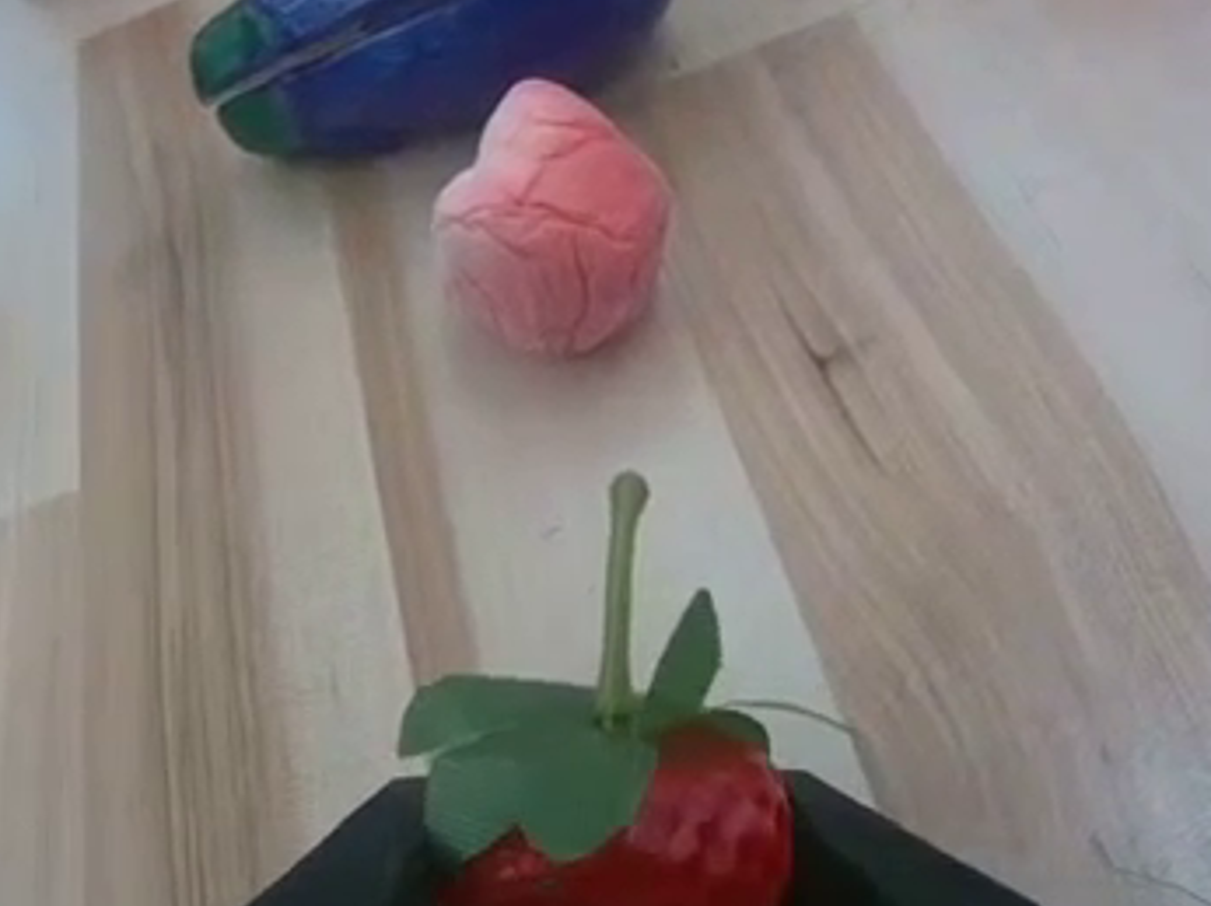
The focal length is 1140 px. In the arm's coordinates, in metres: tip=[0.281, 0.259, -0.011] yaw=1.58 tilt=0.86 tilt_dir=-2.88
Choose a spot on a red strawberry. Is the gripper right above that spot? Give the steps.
Red strawberry: pixel (617, 886)
Where the gripper would land: (601, 815)
Error right in the image ~ 0.005 m
Error up in the image ~ -0.011 m
Image right, in the arm's axes = (cos(yaw), sin(yaw)) = (cos(1.58), sin(1.58)) = (-0.009, 1.000)
Image up, in the arm's axes = (-sin(yaw), cos(yaw)) = (-1.000, -0.009)
Move = error right * image right + error up * image up = 0.005 * (-0.009, 1.000) + (-0.011) * (-1.000, -0.009) = (0.011, 0.005) m
New position = tip + move = (0.281, 0.259) + (0.011, 0.005) = (0.292, 0.264) m
Distance to move = sqrt(0.011**2 + 0.005**2) = 0.012 m
Lined up (within 0.02 m)? 0.012 < 0.02, so yes
